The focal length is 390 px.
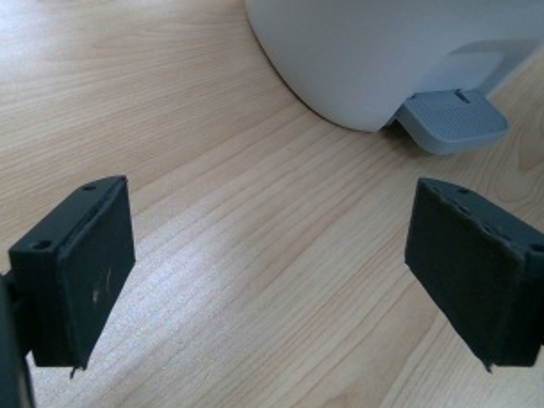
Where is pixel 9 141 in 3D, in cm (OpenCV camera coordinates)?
(-12.6, -3.0, 17.7)

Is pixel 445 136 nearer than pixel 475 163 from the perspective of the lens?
Yes

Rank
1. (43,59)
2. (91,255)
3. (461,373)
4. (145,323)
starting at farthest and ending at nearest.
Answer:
(43,59) → (461,373) → (145,323) → (91,255)

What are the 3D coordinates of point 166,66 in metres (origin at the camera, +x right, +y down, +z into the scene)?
(-0.066, -0.086, 0.236)

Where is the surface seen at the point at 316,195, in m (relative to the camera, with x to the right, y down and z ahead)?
(0.024, -0.005, 0.212)

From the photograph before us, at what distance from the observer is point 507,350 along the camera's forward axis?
3.13 inches

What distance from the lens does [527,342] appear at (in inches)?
3.11

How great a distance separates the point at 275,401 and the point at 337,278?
63 millimetres

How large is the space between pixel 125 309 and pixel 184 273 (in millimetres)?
28

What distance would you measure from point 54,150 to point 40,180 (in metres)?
0.019

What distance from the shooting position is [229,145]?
0.215 m

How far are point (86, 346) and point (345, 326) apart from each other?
123 mm

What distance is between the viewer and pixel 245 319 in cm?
16.3

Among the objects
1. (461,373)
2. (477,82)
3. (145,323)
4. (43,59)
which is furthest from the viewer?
(477,82)

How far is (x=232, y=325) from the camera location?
160 mm

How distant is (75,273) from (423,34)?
0.190 metres

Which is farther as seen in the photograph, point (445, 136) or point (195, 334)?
point (445, 136)

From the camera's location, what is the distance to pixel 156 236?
172 mm

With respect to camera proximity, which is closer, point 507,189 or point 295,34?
point 295,34

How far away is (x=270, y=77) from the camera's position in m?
0.258

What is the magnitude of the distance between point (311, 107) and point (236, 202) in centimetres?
9.0

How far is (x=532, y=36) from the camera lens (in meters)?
0.213

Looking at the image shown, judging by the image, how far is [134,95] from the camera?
0.215 metres
